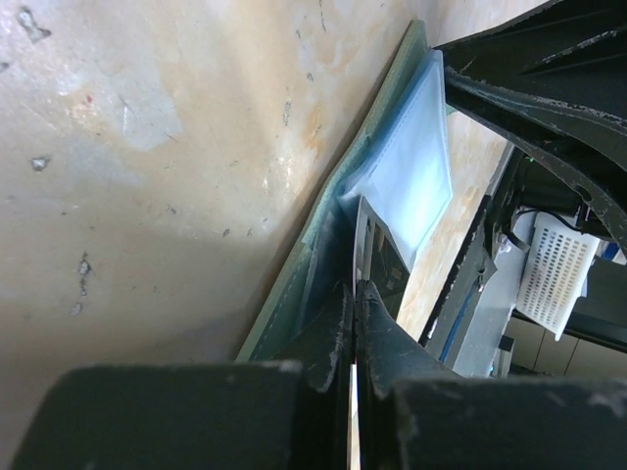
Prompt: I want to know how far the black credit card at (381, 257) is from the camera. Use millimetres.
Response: 158 mm

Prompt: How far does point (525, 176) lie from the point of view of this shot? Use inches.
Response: 16.3 in

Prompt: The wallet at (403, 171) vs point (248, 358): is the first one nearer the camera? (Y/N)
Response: N

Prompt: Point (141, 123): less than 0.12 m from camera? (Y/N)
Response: Y

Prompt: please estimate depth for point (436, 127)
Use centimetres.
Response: 17.7 cm

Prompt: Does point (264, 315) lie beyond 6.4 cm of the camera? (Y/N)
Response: Y

